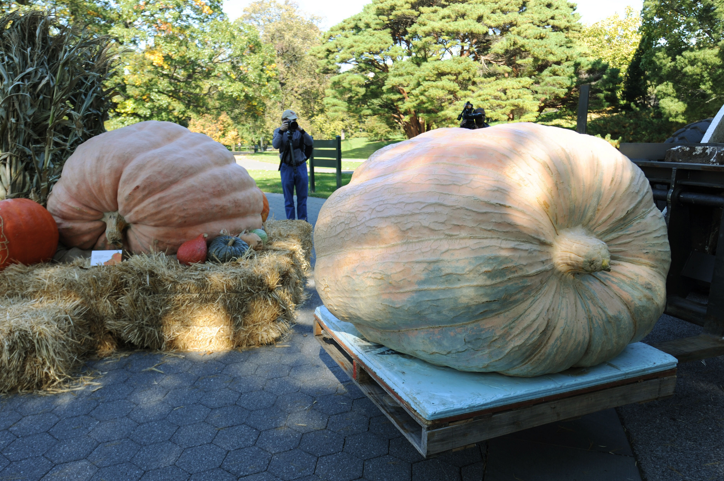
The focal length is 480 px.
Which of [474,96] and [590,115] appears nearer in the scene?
[474,96]

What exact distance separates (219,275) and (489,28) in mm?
25357

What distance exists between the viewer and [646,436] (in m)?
2.49

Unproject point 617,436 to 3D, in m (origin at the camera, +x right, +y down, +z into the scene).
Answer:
(1.31, 1.01, 2.49)

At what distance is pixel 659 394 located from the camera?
2.12 meters

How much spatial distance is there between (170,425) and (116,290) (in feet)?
4.31

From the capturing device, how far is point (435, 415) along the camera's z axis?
5.60 feet

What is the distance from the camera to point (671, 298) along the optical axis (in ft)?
9.50

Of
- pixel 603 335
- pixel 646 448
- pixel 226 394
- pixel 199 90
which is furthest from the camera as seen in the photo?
pixel 199 90

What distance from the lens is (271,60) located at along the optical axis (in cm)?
1444

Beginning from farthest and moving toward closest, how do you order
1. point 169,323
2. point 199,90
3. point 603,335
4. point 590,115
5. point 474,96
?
point 590,115 → point 474,96 → point 199,90 → point 169,323 → point 603,335

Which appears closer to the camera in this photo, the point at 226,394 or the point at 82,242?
the point at 226,394

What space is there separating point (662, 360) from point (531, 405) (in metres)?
0.70

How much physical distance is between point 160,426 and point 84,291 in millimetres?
1376

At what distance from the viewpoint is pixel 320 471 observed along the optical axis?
85.3 inches

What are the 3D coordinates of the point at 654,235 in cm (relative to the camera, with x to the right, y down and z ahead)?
(124, -2, 209)

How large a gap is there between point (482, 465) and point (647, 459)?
783 mm

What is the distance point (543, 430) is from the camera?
256 cm

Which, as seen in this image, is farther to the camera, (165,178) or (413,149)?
(165,178)

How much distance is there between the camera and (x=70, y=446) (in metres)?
2.33

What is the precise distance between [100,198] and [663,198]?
4.08 metres

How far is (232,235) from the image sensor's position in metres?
4.31

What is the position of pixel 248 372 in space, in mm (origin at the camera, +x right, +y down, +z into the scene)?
(-746, 866, 3145)
